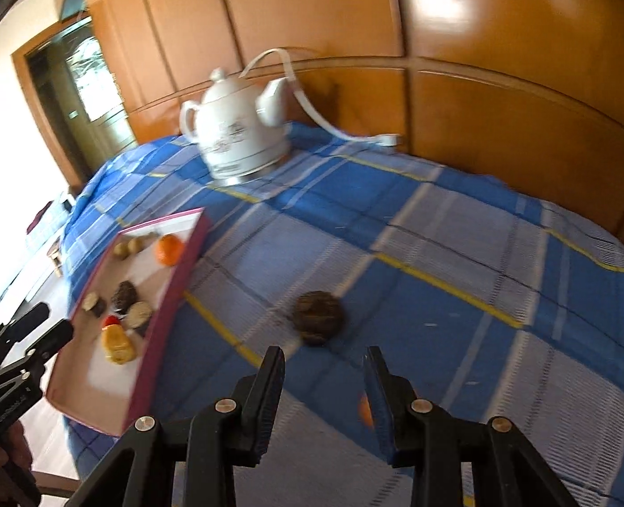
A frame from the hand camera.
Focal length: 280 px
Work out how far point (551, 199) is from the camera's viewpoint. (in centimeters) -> approx. 29.2 cm
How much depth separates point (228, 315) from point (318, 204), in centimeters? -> approx. 9.3 cm
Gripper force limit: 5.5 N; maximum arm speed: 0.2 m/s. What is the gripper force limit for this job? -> 5.5 N
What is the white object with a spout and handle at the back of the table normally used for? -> Heating or pouring water
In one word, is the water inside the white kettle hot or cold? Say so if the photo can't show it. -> Unknown
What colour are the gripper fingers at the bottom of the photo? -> Black
